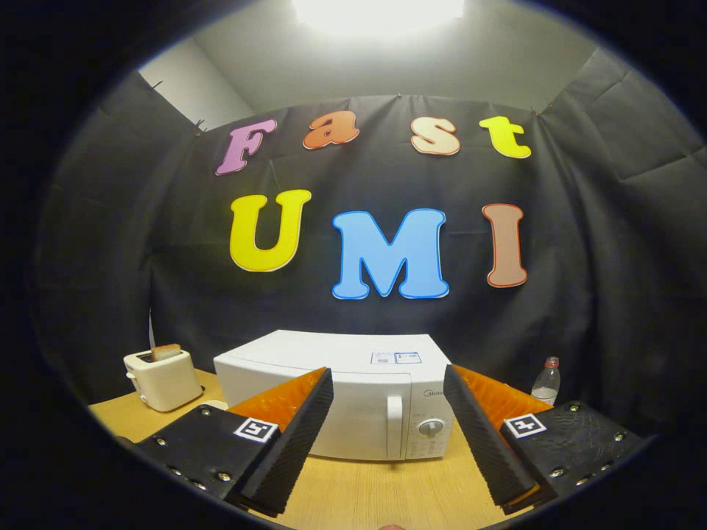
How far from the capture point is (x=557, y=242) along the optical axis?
554mm

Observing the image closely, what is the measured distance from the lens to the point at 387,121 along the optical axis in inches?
29.93

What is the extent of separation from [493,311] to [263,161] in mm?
1006

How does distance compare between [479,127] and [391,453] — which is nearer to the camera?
[391,453]

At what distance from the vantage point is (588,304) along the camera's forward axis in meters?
0.474

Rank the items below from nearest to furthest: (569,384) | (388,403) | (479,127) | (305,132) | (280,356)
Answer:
(388,403) → (280,356) → (569,384) → (479,127) → (305,132)

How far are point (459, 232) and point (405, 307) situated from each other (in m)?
0.298

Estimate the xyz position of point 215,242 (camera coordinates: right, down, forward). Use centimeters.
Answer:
(-50.8, -9.7, 77.6)

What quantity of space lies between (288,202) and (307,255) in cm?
22.5

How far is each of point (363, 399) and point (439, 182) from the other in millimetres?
703

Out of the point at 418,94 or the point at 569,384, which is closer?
the point at 569,384

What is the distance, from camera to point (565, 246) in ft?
1.766

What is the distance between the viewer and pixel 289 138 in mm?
829

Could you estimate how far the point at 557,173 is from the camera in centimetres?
57.8

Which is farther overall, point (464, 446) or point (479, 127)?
point (479, 127)

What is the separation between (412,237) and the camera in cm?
68.1

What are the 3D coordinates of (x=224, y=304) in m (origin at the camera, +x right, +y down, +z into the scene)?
(-0.451, 0.147, 0.739)

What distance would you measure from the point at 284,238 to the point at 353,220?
0.755 ft

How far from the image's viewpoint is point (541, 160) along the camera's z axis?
606mm

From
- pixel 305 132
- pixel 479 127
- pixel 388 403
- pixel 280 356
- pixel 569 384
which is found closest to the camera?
pixel 388 403

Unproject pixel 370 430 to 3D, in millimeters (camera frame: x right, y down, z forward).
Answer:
(13, 278, 275)

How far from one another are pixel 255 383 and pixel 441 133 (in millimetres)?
973

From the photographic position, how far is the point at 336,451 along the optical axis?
0.955 ft
